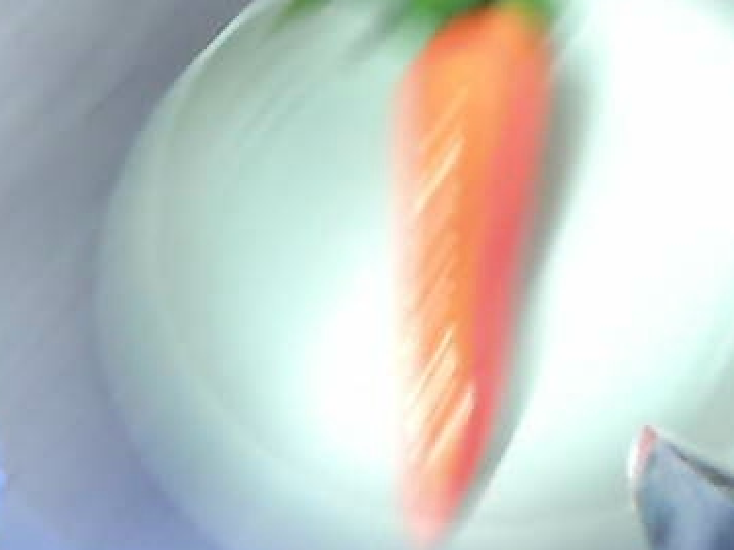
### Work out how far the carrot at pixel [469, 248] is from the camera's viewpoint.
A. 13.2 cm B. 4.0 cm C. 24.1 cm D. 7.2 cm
C

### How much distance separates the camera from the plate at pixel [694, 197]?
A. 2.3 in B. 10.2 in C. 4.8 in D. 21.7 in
B

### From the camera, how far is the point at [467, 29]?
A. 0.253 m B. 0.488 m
A

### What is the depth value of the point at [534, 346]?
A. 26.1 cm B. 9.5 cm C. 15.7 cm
A

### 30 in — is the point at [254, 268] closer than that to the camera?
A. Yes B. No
A

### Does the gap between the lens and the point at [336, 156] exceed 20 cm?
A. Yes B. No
A

